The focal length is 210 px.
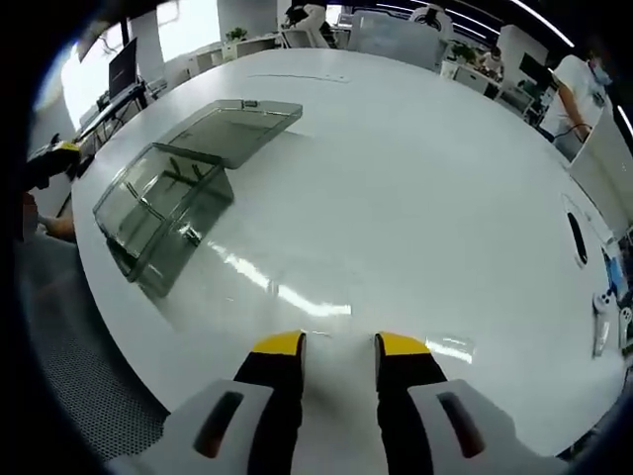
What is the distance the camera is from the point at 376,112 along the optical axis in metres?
0.28

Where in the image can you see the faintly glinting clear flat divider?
(315, 307)

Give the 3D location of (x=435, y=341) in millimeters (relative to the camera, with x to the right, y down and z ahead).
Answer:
(73, 71, 124)

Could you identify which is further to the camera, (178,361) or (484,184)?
(484,184)

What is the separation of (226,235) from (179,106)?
0.50m

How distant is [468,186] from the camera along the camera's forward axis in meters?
0.21

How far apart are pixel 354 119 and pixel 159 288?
0.31 m

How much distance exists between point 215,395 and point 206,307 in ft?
0.32

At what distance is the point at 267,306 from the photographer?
134 millimetres

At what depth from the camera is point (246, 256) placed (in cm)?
15.1

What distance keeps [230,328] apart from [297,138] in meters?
0.22

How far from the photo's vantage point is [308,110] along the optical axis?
10.96 inches

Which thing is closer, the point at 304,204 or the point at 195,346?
the point at 195,346

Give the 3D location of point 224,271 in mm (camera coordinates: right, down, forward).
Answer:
(-83, 23, 144)

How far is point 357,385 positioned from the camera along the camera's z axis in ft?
0.36

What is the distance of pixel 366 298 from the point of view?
5.50 inches

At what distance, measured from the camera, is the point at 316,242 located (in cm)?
16.0

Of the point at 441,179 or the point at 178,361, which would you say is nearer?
the point at 178,361
